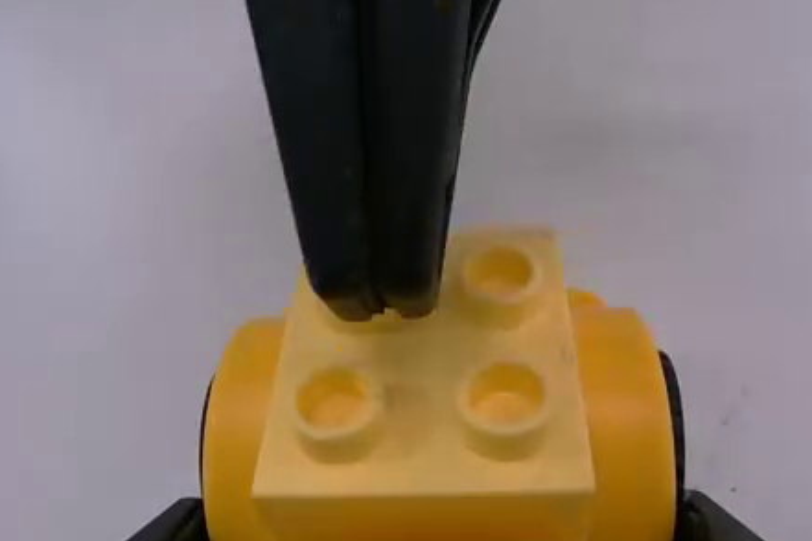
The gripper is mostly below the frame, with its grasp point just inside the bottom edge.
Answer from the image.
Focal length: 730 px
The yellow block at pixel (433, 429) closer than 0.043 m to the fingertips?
Yes.
